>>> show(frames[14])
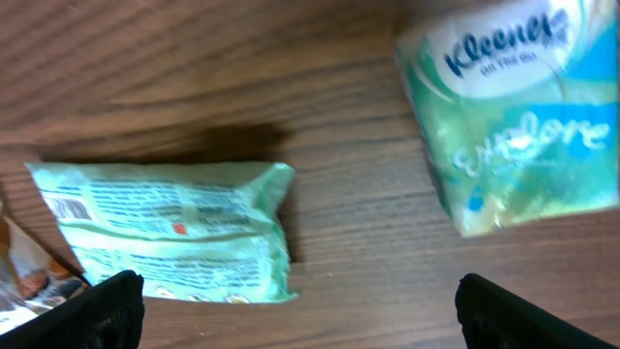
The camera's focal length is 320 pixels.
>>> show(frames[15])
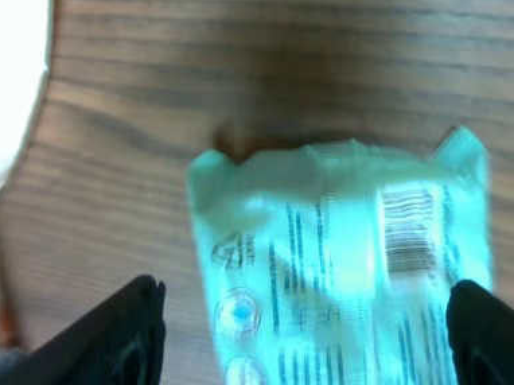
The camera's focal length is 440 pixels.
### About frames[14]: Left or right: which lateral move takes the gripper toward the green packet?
left

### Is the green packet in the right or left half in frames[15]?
right

